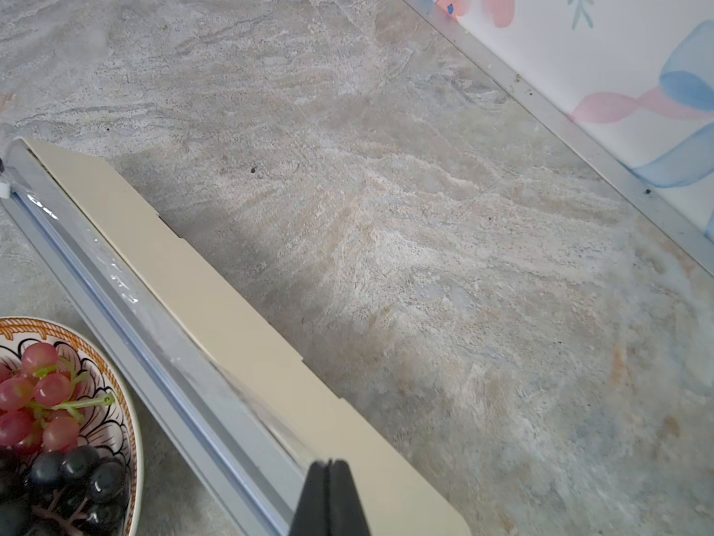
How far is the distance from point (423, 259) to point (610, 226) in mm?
154

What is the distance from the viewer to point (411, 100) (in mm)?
339

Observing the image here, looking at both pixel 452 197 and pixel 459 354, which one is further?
pixel 452 197

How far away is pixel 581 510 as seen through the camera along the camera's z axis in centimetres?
23.5

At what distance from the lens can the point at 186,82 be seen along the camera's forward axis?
342 millimetres

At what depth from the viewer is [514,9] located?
334mm

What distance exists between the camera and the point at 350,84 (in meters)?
0.344

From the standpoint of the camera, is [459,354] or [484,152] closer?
[459,354]

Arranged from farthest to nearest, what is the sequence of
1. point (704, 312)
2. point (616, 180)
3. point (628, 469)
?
point (616, 180) → point (704, 312) → point (628, 469)

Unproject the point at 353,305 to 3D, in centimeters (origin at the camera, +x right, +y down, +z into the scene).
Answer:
(-0.4, 2.6, 27.4)

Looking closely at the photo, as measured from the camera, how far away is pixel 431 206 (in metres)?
0.303

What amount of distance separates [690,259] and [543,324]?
0.135 meters

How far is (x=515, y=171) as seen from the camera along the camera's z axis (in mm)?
316

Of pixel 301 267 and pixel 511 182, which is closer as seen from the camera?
pixel 301 267

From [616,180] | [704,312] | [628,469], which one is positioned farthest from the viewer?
[616,180]

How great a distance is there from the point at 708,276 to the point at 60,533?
461 mm

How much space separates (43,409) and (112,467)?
6.4 centimetres

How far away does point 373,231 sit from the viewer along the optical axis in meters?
0.295

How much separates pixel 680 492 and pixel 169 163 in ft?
1.431

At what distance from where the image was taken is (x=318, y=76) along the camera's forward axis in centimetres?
34.6

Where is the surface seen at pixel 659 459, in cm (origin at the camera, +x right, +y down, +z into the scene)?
(19.7, 11.7, 24.7)

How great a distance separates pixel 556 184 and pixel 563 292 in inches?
3.48

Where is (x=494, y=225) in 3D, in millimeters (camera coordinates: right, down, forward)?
(110, -32, 299)
